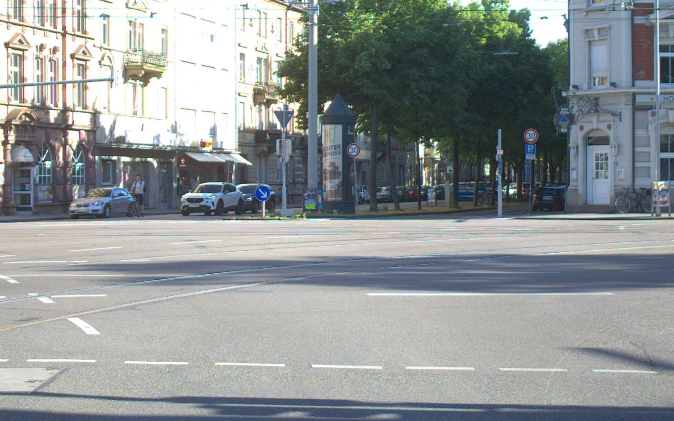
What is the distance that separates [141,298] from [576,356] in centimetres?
594

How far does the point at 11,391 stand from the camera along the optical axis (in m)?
9.35

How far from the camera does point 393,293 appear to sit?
17.3 m

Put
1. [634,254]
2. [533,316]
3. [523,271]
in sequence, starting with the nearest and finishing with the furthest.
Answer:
[533,316]
[523,271]
[634,254]

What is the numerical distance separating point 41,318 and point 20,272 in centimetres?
613

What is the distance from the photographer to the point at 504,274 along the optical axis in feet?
65.9

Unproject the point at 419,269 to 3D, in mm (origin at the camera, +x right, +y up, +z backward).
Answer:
(1181, -843, -20942)

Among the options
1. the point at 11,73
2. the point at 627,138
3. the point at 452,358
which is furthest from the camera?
the point at 11,73

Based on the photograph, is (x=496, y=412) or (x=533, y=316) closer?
(x=496, y=412)

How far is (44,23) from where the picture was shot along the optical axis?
69.6 metres

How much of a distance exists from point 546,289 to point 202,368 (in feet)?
26.5

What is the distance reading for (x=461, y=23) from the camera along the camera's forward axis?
227 feet

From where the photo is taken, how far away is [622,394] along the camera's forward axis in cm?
993

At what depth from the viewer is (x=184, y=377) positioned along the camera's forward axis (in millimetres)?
10226

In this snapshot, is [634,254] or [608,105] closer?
[634,254]

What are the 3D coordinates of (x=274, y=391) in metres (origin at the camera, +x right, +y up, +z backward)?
(-0.41, -1.19, -9.64)

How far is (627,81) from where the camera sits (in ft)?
190

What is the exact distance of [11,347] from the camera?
1166cm

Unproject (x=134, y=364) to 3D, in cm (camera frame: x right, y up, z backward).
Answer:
(-151, -114, -1083)

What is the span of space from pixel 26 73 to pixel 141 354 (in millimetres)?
58881

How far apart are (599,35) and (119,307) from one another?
153 feet

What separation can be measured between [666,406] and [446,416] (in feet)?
5.16

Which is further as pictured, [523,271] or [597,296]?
[523,271]
